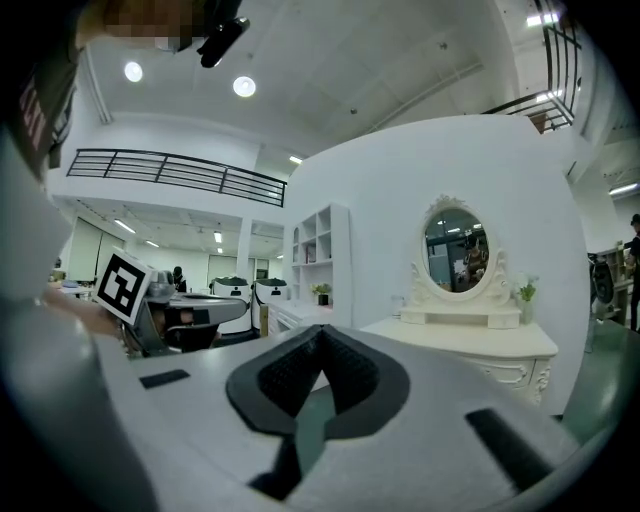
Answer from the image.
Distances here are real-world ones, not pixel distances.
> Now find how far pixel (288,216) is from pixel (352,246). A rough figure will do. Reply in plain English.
The distance from pixel (352,246) to pixel (288,216) is 217 cm.
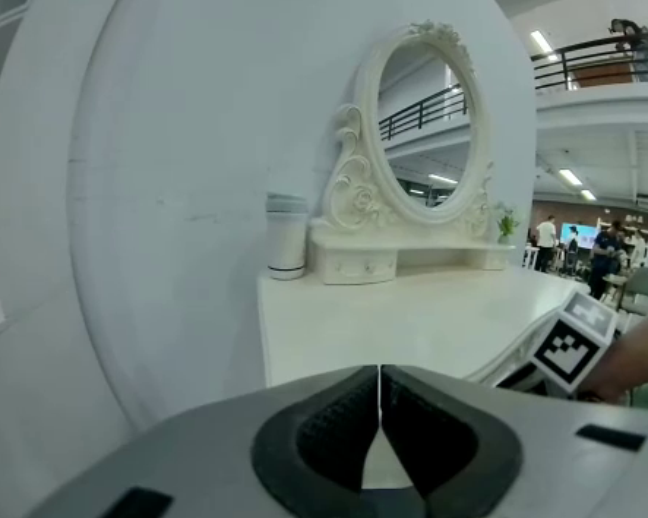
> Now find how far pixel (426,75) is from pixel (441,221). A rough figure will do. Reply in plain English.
The distance from pixel (441,221) to pixel (426,75) is 53 cm.
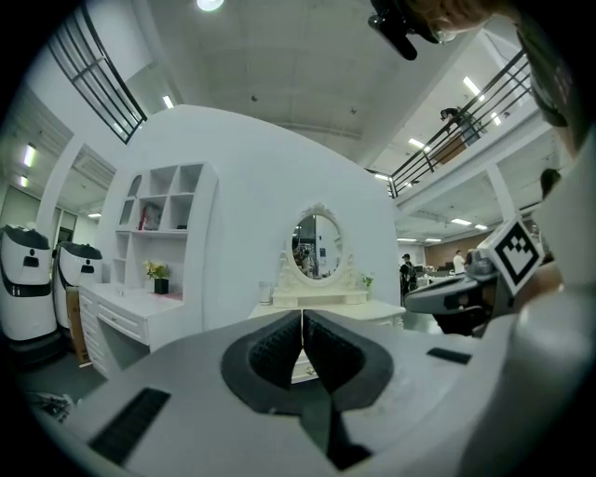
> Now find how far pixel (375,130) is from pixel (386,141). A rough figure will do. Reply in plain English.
The distance from pixel (386,141) to pixel (375,130) is 62 cm.
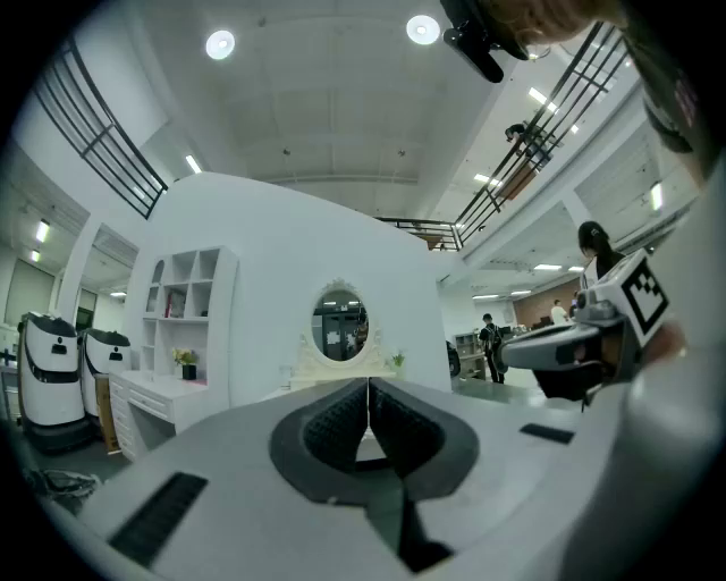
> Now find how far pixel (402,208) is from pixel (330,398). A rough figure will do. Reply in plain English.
The distance from pixel (330,398) to pixel (402,208) is 716 cm.
